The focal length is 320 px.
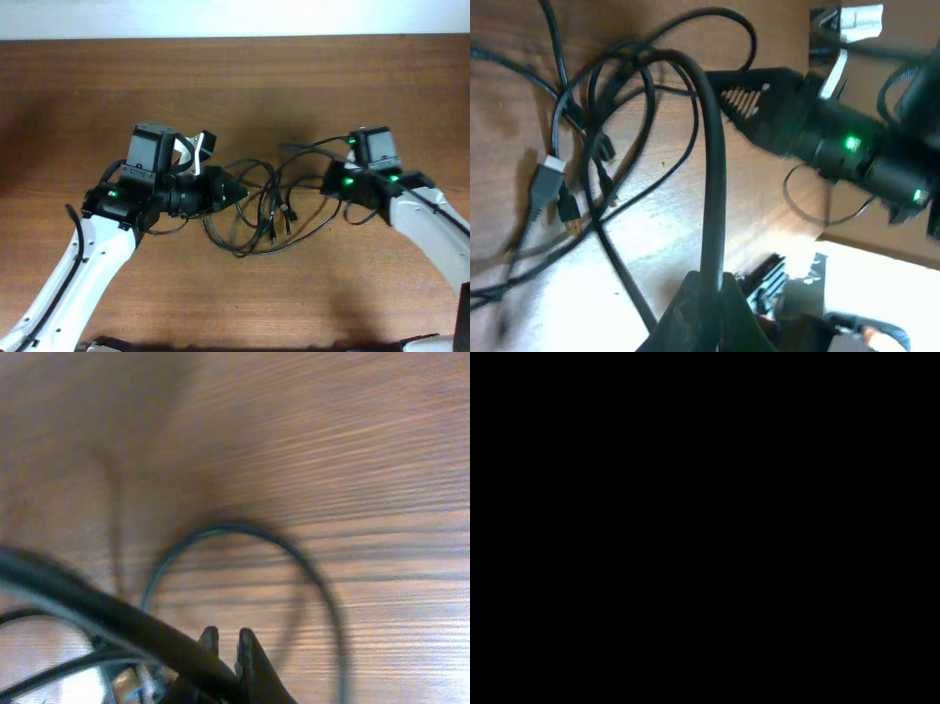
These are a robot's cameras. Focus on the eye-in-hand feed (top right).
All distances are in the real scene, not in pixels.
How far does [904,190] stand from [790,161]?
40.2 cm

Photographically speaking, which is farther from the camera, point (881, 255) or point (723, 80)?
point (881, 255)

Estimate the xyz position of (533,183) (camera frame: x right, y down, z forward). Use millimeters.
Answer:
(-130, 6, 246)

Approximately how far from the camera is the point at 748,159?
0.497m

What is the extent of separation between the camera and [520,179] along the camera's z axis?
0.239 m

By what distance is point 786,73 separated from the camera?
25.1cm

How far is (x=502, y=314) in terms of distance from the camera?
0.241 m

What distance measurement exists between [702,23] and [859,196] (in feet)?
2.291

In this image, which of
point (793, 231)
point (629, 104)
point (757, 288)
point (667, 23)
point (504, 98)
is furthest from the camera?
point (793, 231)

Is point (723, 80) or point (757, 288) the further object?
point (757, 288)

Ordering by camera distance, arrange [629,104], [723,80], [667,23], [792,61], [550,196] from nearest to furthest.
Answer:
1. [550,196]
2. [723,80]
3. [629,104]
4. [667,23]
5. [792,61]

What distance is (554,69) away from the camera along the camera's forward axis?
24.9cm

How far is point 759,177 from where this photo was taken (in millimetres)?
530

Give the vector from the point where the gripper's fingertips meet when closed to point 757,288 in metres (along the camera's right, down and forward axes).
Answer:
(0.084, 0.153, 0.426)

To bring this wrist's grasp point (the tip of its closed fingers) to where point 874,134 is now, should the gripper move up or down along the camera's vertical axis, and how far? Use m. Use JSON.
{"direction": "up", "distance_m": 0.065}

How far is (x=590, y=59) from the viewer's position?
10.66 inches

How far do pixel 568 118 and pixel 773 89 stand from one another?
0.168m

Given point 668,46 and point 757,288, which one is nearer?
point 668,46

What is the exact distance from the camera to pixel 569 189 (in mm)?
271

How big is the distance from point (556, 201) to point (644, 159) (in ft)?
0.318

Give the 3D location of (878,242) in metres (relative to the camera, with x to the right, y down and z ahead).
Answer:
(0.489, 0.186, 0.871)

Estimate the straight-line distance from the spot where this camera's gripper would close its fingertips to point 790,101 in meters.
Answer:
0.187

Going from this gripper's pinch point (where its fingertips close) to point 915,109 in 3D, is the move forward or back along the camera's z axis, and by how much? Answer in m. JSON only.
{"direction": "forward", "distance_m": 0.114}

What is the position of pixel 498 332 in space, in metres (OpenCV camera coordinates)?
(-0.154, 0.116, 0.240)

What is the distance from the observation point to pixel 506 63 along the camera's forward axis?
0.730ft

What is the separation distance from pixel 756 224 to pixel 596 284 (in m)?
0.308

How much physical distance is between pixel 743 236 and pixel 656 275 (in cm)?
19.1
